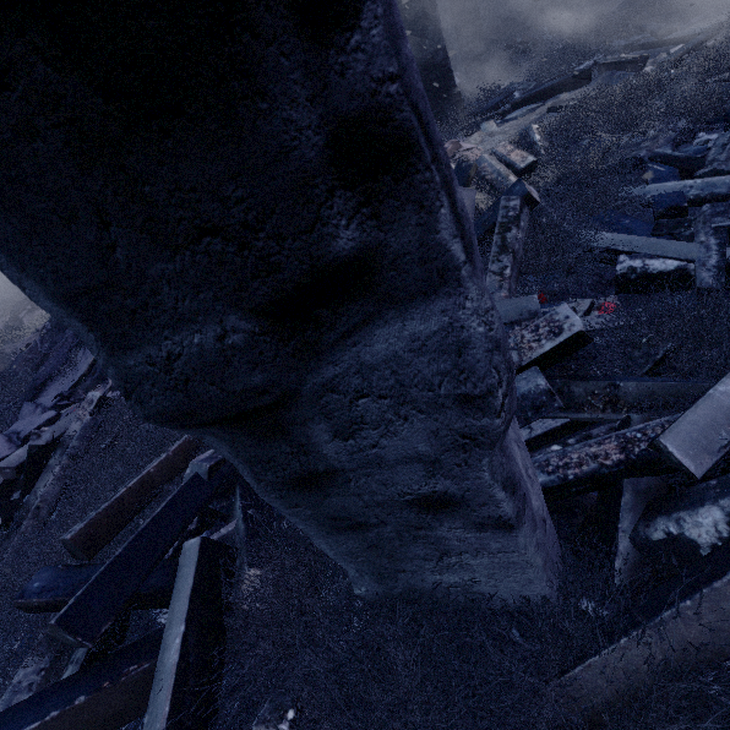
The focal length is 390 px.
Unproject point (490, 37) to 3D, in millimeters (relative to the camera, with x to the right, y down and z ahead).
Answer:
(3456, -9011, 10546)

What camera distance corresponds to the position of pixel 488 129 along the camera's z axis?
22.0 ft

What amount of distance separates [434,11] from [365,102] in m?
8.37

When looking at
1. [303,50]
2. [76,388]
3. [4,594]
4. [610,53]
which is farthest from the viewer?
[610,53]

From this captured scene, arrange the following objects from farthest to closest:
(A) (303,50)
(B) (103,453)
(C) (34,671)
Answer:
(B) (103,453), (C) (34,671), (A) (303,50)

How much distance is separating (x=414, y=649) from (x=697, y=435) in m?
1.42

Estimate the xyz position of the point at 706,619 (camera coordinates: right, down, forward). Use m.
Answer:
(1.11, 0.82, 1.29)

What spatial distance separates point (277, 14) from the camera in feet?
1.46

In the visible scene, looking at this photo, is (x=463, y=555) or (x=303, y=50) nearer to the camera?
(x=303, y=50)

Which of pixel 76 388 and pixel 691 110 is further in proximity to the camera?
pixel 76 388

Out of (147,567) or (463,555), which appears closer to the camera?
(463,555)

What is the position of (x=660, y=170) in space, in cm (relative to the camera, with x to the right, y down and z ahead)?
(272, -179, 354)

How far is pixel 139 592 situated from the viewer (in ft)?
7.76

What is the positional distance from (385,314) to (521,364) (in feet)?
5.31

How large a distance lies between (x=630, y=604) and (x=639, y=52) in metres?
8.70

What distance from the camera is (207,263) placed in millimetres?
682

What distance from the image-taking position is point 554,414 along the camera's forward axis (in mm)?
2200

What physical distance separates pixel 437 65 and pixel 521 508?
816cm

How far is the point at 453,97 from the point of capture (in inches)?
274

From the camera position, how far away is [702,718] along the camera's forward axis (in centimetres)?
116

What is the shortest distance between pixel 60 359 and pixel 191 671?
6.37 meters

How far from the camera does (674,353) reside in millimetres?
2084

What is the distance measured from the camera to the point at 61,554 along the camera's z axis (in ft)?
9.88
